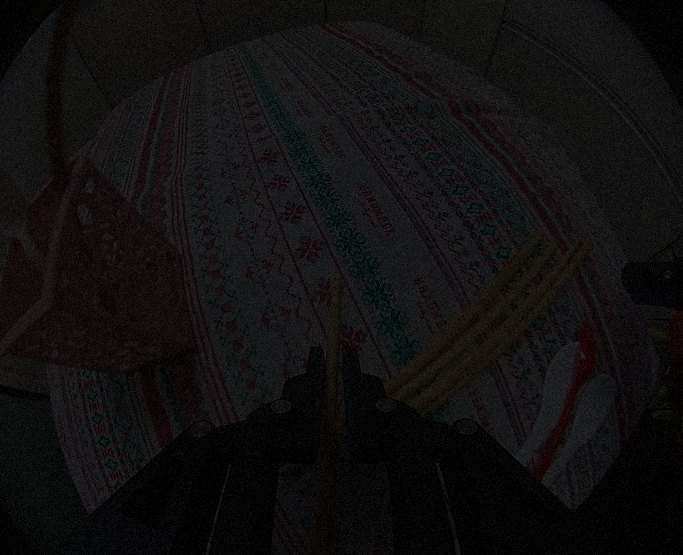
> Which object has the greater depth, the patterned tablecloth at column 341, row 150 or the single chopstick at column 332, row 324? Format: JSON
{"value": "patterned tablecloth"}
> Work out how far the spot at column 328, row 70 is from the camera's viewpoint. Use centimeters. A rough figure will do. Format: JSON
{"value_cm": 24}
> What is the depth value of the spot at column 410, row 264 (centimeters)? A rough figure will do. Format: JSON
{"value_cm": 15}
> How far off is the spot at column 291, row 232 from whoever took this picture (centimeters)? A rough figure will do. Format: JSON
{"value_cm": 15}
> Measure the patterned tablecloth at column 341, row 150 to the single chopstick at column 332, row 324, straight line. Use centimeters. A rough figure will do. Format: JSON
{"value_cm": 13}
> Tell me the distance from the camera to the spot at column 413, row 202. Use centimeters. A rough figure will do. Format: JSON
{"value_cm": 16}
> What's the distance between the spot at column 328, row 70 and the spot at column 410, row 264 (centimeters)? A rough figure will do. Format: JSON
{"value_cm": 27}
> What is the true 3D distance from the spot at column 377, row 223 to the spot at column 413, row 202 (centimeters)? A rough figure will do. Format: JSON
{"value_cm": 3}
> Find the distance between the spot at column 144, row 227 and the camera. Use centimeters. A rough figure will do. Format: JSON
{"value_cm": 11}
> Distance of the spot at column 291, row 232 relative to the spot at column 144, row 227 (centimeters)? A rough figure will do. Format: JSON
{"value_cm": 9}
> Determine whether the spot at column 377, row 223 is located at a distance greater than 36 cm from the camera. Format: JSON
{"value": false}
